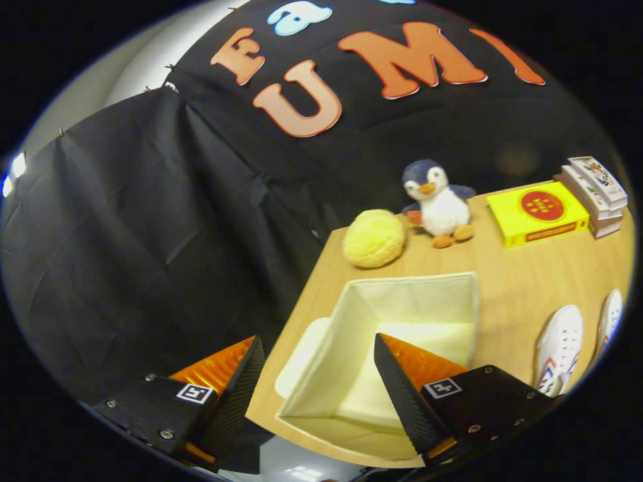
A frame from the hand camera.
The distance between the lens and the spot at (321, 324) is 19.5 in.
In this image, the depth of the spot at (204, 156) is roughly 30.9 in.
Checking the spot at (270, 205) against the spot at (479, 341), the farther from the camera turns out to be the spot at (270, 205).
The spot at (401, 315) and the spot at (321, 324) sit about 8.9 in from each other.
The spot at (266, 293) and the spot at (479, 341) sit about 34.9 in from each other.
As far as I can tell, the spot at (401, 315) is 13.3 in from the camera.
